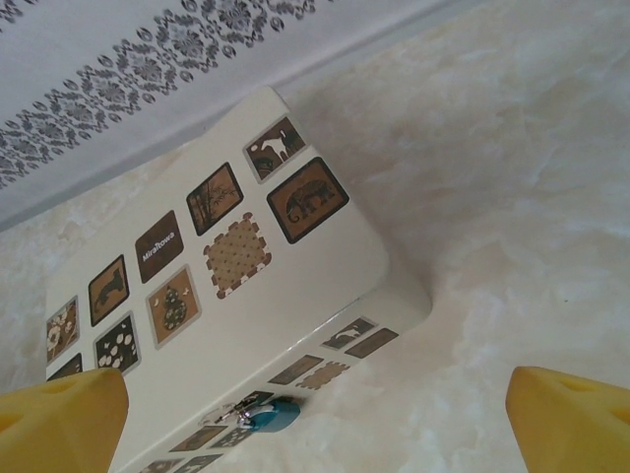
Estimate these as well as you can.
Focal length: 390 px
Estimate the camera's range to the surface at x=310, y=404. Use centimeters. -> About 25.4 centimeters
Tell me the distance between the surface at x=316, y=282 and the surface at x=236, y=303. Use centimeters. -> About 4.8 centimeters
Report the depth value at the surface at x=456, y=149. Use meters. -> About 0.272 meters
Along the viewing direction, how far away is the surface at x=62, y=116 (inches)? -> About 18.3 inches
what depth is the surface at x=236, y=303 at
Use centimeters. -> About 20.5 centimeters
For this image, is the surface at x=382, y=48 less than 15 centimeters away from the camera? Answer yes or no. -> No
